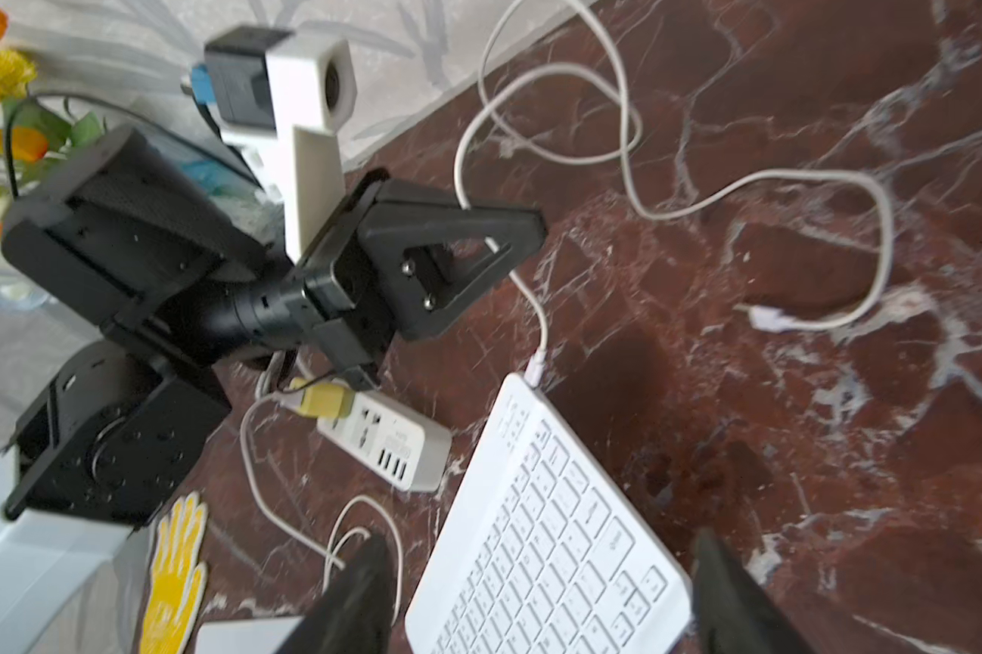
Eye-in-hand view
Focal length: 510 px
If the arm picks up the white power strip and sets it down on the yellow-dotted glove, is its sideways motion in the image rightward?
No.
To have a horizontal scan of the image reach the white power strip only after the yellow-dotted glove, should it begin at the left or right edge?
Left.
